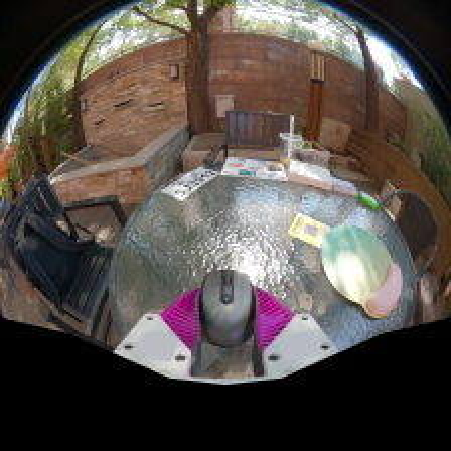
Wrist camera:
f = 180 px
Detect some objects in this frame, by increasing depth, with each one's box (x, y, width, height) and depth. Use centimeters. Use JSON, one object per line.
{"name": "green mouse pad", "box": [322, 226, 71, 78], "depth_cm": 27.8}
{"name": "yellow card", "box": [288, 213, 42, 35], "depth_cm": 35.8}
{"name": "green marker", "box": [358, 191, 21, 20], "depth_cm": 44.3}
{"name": "white printed paper", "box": [161, 167, 56, 34], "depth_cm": 50.5}
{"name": "white box", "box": [288, 161, 44, 30], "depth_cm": 50.5}
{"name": "plastic cup", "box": [280, 133, 24, 34], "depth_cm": 53.9}
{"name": "colorful magazine", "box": [221, 157, 67, 24], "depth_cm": 58.2}
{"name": "brown wooden chair", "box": [203, 111, 87, 56], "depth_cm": 110.8}
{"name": "white box", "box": [215, 95, 19, 24], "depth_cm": 257.6}

